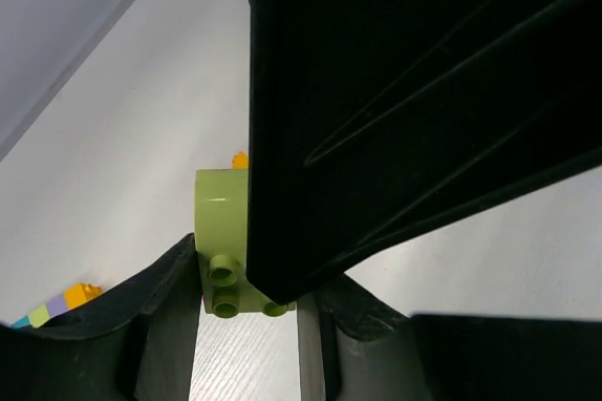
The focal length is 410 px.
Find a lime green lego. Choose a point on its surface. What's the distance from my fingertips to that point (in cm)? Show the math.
Where the fingertips would meet: at (246, 245), depth ≈ 14.9 cm
Lime green lego: at (220, 189), depth ≈ 12.2 cm
Ahead = object depth - fingertip depth = 12.2 - 14.9 = -2.7 cm
Right of the fingertips ≈ -0.7 cm
Down from the fingertips ≈ -2.0 cm
Straight-line distance = √(ahead² + right² + down²) = √((-2.7)² + (-0.7)² + (-2.0)²) = 3.4 cm
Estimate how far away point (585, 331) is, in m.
0.03
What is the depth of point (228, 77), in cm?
47.4
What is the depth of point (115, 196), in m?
0.45
